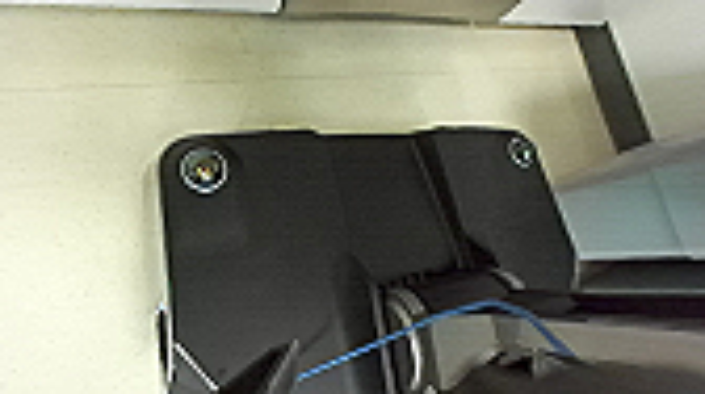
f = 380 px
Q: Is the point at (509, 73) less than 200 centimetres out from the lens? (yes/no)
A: yes
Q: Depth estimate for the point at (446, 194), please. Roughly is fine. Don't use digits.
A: sixty centimetres
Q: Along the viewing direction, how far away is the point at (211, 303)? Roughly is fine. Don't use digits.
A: forty-three centimetres
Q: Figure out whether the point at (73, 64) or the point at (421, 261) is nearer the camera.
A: the point at (421, 261)
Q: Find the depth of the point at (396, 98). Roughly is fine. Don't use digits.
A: ninety-four centimetres
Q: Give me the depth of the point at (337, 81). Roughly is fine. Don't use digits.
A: eighty-nine centimetres
